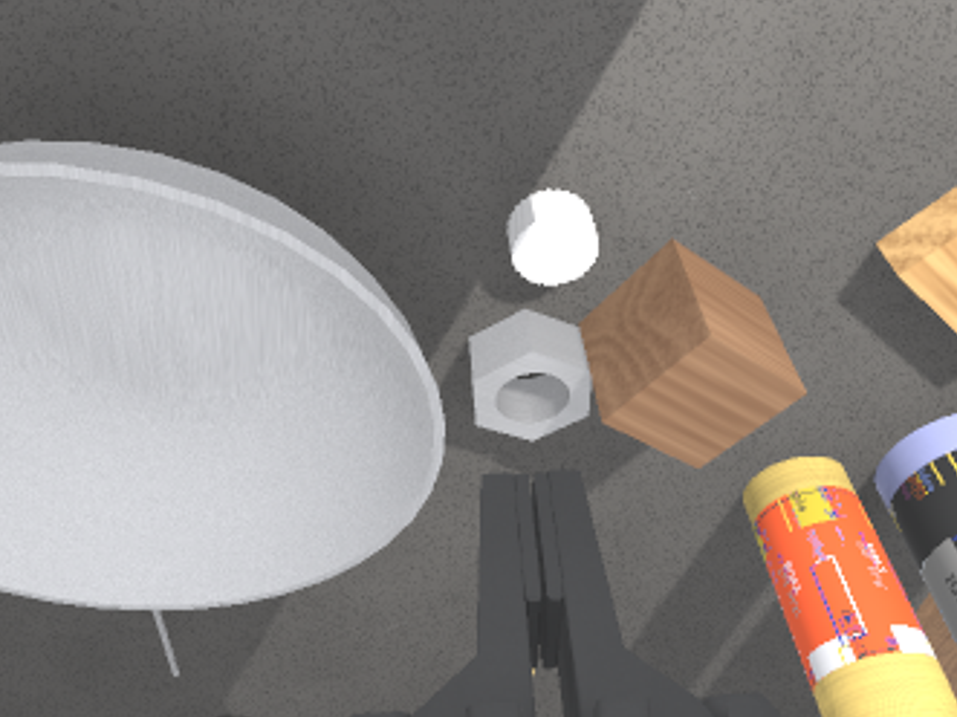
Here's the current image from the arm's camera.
**Question:** How far are the gripper fingertips from the surface at column 819, row 579?
**Answer:** Something like 0.212 meters.

**Question:** How far should the hand move laterally to line up with the cube located at column 686, row 357?
**Answer:** For the cube located at column 686, row 357: 0.053 meters to the right.

**Question:** Operator question: is the bowl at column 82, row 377 on the right of the gripper? (Y/N)
**Answer:** N.

**Question:** How far would the fingers have to move in a straight line to touch the bottle located at column 868, row 663?
**Answer:** 0.204 meters, roughly.

**Question:** If the gripper were to line up with the cap located at column 553, row 238, would it shift left or right?
**Answer:** Looks like right.

**Question:** In this image, how far are the gripper's fingertips from the nut?
**Answer:** Roughly 0.149 meters.

**Question:** What is the projected distance from the fingertips to the cube located at column 686, row 357 along the approach direction?
**Answer:** Something like 0.080 meters.

